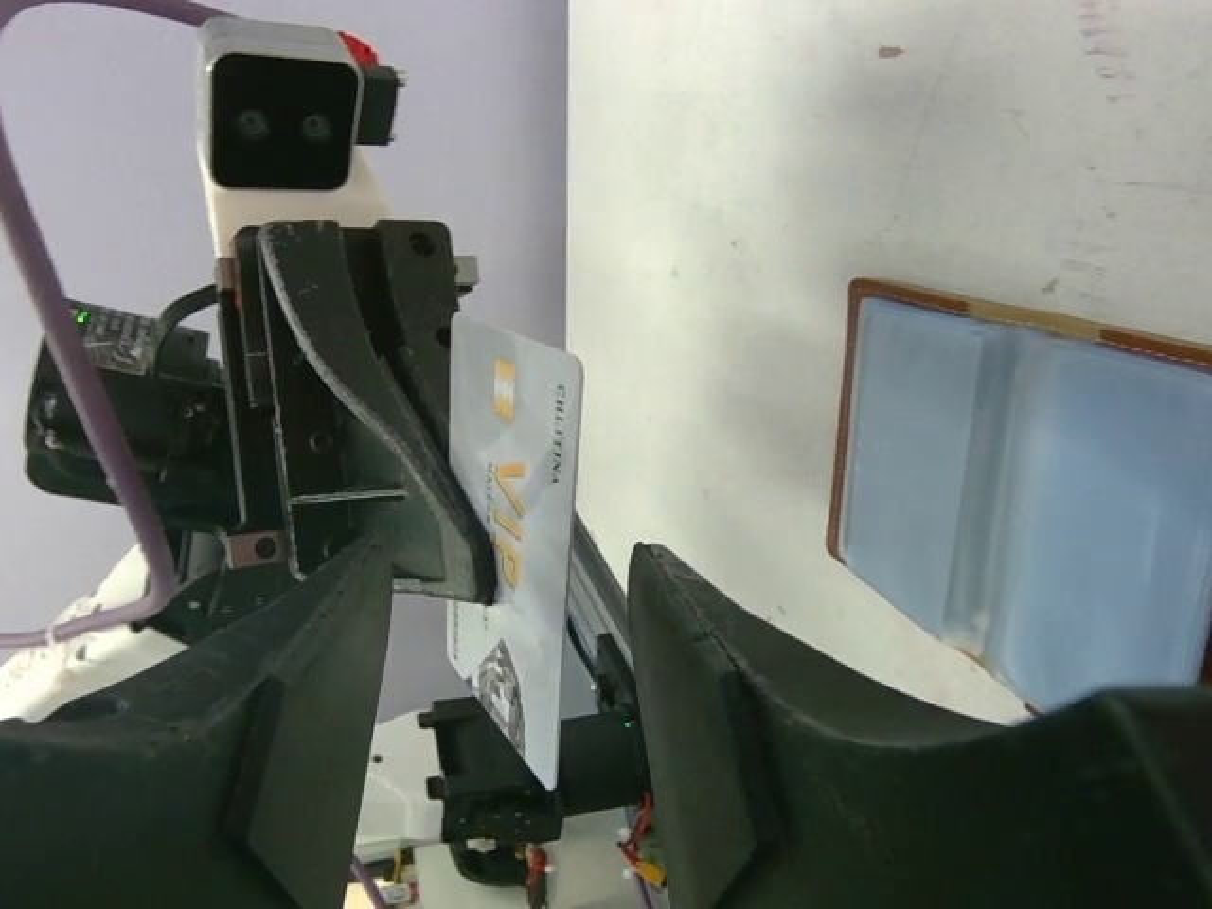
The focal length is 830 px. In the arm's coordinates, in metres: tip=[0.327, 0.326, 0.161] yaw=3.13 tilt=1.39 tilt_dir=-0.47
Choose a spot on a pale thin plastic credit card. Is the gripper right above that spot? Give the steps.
Pale thin plastic credit card: pixel (514, 512)
Spot straight below the gripper: (1139, 483)
Error right in the picture ≈ -0.014 m
Error up in the picture ≈ 0.001 m
Picture right, in the arm's axes = (cos(yaw), sin(yaw)) = (cos(3.13), sin(3.13)) = (-1.000, 0.012)
Picture up, in the arm's axes = (-sin(yaw), cos(yaw)) = (-0.012, -1.000)
Move = error right * picture right + error up * picture up = -0.014 * (-1.000, 0.012) + 0.001 * (-0.012, -1.000) = (0.014, -0.001) m
New position = tip + move = (0.327, 0.326) + (0.014, -0.001) = (0.341, 0.325) m
Length of the move = sqrt(0.014^2 + (-0.001)^2) = 0.014 m
Lined up (within 0.02 m)? 0.014 < 0.02, so yes
